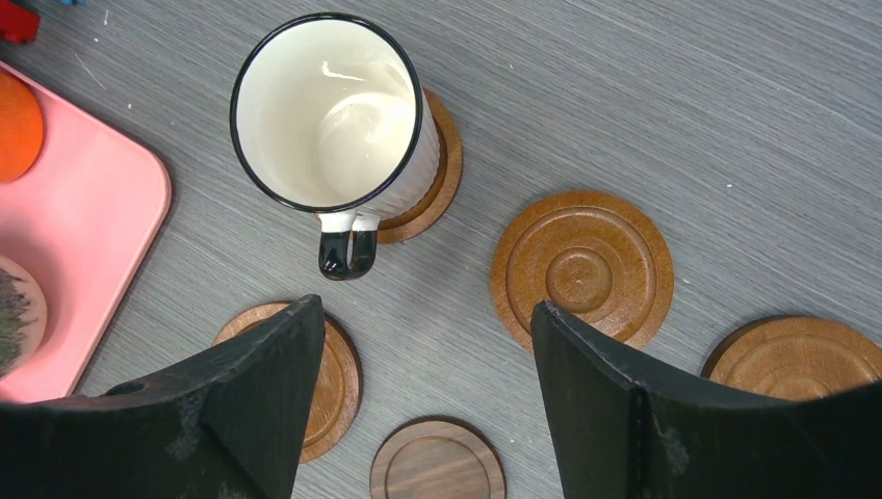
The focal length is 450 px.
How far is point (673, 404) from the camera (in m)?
0.063
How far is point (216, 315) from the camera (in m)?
0.316
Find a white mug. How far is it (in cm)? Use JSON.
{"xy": [332, 124], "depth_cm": 28.7}
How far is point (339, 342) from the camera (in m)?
0.294
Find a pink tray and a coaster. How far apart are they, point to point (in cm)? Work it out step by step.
Pink tray: at (83, 208), depth: about 32.5 cm
Coaster: at (436, 463), depth: about 29.2 cm
Gap across the image: about 30.8 cm
Depth gap = 32.5 - 29.2 = 3.3 cm
Straight-line distance = sqrt(gap across the image^2 + depth gap^2) = sqrt(30.8^2 + 3.3^2) = 31.0 cm
